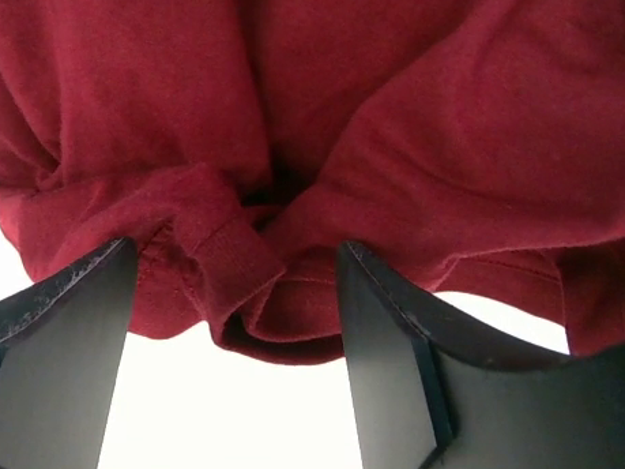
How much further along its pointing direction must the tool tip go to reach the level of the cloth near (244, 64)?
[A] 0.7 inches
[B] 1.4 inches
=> B
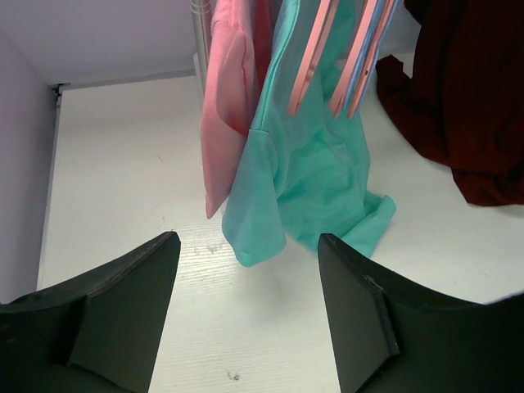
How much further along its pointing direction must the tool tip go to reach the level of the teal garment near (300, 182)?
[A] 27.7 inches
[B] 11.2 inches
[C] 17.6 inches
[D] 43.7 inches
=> B
